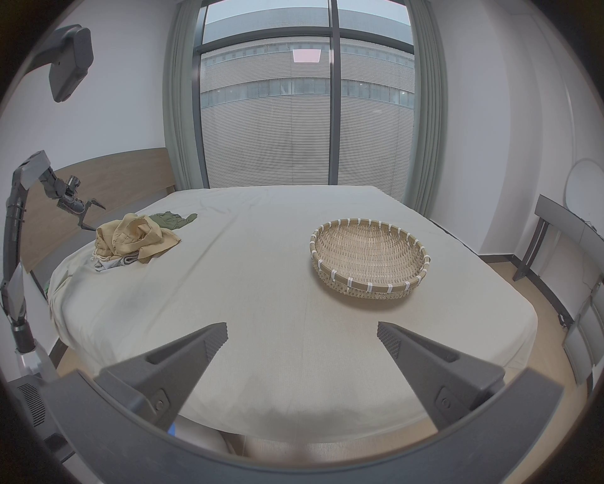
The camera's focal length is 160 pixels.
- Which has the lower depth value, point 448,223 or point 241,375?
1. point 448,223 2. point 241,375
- 2
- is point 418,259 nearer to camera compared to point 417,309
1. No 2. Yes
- 1
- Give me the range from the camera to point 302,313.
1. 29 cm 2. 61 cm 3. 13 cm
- 1
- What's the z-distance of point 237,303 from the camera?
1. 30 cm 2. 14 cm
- 1
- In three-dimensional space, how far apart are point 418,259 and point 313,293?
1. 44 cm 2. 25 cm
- 2
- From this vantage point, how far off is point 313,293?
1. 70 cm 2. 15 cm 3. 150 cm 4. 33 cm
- 4
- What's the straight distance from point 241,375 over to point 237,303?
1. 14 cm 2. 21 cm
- 1
